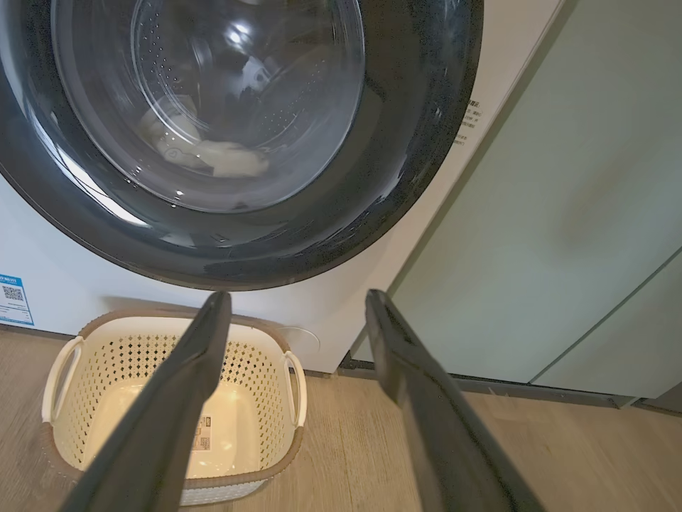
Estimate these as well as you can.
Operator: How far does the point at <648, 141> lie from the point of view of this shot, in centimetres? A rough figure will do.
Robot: Somewhere near 43 cm.
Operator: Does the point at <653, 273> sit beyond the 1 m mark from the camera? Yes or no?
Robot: no
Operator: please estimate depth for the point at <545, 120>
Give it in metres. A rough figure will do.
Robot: 0.40 m or so.
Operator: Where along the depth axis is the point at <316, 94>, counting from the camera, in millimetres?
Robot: 347 mm.
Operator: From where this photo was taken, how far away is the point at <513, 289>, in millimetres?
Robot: 577 mm or so.
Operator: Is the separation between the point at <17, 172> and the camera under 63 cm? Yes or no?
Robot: yes
